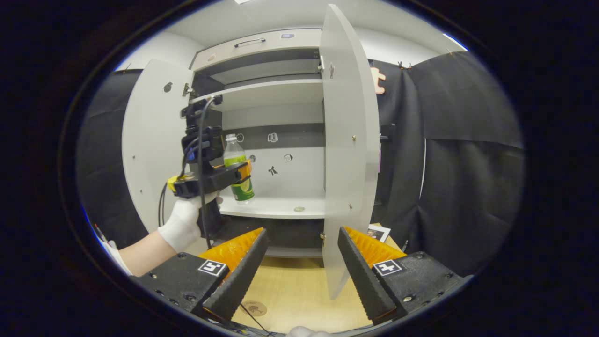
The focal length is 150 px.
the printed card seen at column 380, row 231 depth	0.63 m
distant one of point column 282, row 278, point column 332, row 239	point column 282, row 278
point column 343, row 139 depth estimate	0.24 m
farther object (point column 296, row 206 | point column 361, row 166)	point column 296, row 206
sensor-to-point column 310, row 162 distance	0.68 m
